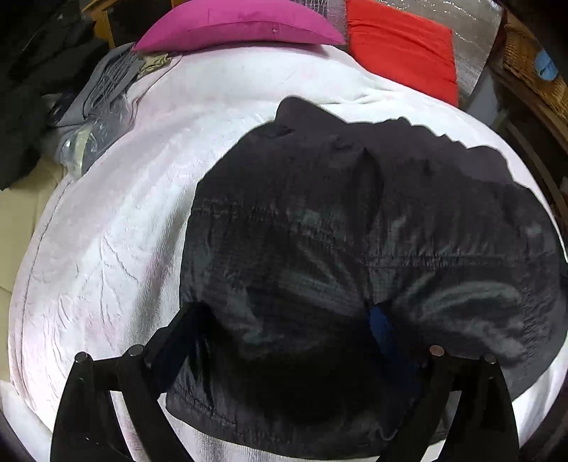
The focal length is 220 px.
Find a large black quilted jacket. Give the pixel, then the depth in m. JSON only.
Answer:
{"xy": [320, 219], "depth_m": 0.124}

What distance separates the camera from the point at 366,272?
11.4 cm

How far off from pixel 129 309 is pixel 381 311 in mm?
185

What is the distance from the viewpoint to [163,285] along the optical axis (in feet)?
0.50

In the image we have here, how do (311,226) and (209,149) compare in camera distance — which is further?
(209,149)

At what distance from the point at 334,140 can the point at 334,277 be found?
0.368 ft

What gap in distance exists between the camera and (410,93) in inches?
13.68

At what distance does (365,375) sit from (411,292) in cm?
5.2

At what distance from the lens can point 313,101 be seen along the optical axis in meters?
0.30

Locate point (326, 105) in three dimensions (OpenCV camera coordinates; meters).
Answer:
(0.071, -0.226, 0.301)

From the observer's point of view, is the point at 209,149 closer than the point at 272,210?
No

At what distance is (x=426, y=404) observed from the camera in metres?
0.04

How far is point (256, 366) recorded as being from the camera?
0.10 meters

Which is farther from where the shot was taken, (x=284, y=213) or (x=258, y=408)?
(x=284, y=213)

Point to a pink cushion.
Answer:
(235,25)

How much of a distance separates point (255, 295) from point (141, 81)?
0.48 metres

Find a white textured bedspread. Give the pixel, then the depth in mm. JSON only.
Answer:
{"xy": [105, 231], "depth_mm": 176}

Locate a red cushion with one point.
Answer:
(401, 45)

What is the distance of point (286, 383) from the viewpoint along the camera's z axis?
89 mm

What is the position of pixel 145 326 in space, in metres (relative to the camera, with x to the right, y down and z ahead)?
(-0.109, 0.066, 0.138)

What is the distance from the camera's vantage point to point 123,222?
7.03 inches

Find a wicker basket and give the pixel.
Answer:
[532, 59]
